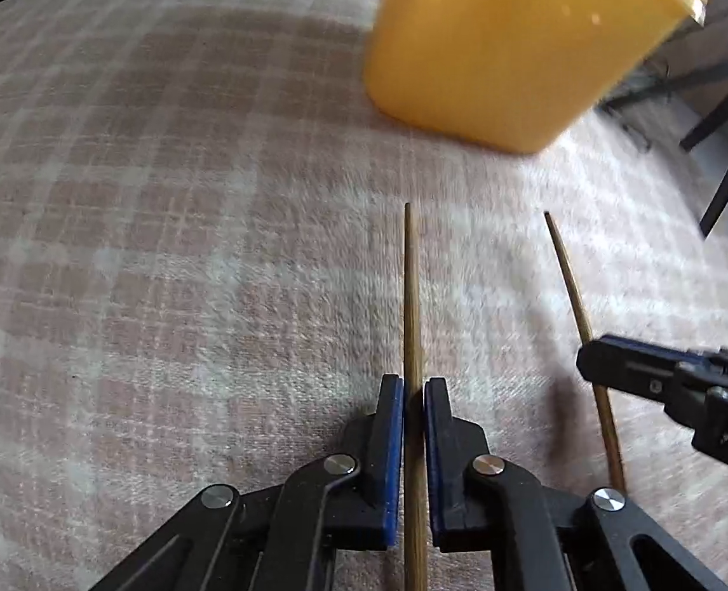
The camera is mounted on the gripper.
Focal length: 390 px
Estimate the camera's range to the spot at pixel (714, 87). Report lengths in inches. The depth is 14.5 inches.
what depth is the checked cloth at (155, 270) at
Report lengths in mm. Close to 127 millimetres.
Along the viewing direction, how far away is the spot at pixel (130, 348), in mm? Its depth is about 115 millimetres.
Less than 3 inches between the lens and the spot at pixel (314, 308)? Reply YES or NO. NO
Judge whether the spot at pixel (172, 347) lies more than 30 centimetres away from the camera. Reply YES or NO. NO
